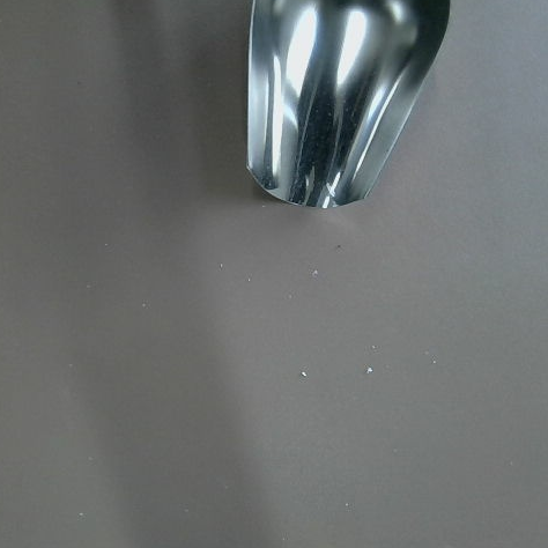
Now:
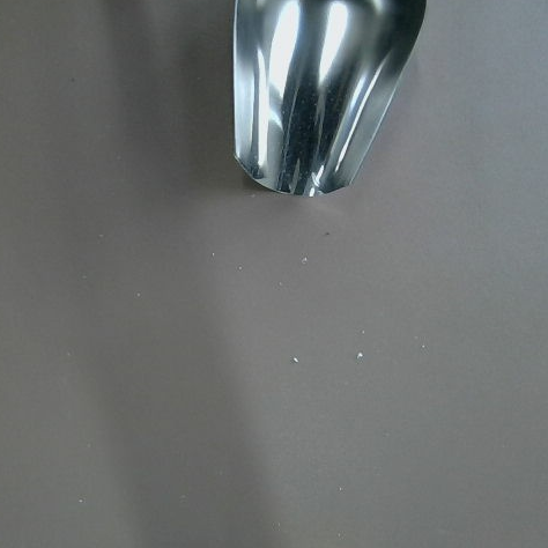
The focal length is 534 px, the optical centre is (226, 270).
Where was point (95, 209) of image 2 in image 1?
[100, 217]
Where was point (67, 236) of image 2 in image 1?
[71, 243]
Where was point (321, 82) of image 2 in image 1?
[337, 92]
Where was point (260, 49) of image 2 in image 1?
[276, 55]
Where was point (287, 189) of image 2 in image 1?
[299, 200]
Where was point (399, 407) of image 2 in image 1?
[408, 424]
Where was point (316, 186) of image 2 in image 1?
[330, 198]
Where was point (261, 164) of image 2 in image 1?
[274, 174]
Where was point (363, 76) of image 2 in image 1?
[382, 87]
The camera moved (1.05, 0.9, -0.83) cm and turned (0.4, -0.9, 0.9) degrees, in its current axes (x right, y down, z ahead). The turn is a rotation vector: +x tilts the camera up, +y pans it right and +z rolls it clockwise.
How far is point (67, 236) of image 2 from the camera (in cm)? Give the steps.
In image 1: (71, 243)
Lens distortion: small
Without the rotation = (71, 243) rotated by (-0.4, 0.9, -0.9) degrees = (80, 249)
Shift in x = 80 - 67 = 13 px
Pixels from centre = 80 - 226 = -146 px
Depth = (focal length * move right - pixels from centre * move ahead) / shift = (534 * 1.05 - (-146) * (-0.83)) / 13 = (560.7 - 121.18) / 13 = 439.52 / 13 = 33.8 cm
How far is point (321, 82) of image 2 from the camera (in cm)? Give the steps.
In image 1: (337, 92)
Lens distortion: small
Without the rotation = (337, 92) rotated by (-0.4, 0.9, -0.9) degrees = (343, 94)
Shift in x = 343 - 321 = 22 px
Pixels from centre = 343 - 226 = 117 px
Depth = (focal length * move right - pixels from centre * move ahead) / shift = (534 * 1.05 - 117 * (-0.83)) / 22 = (560.7 - (-97.11)) / 22 = 657.81 / 22 = 29.9 cm
